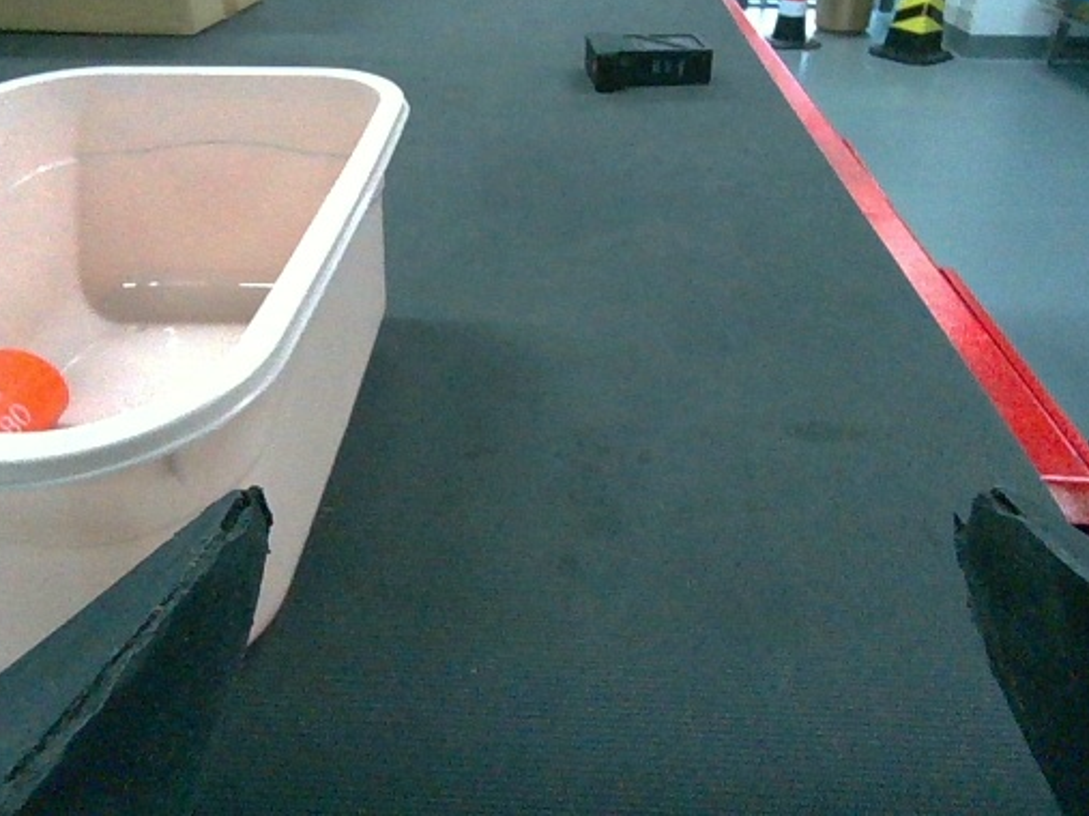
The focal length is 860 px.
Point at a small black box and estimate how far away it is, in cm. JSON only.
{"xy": [636, 59], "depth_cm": 97.3}
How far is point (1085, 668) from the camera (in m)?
0.080
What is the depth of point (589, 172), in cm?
77.7
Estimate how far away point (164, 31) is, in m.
1.177
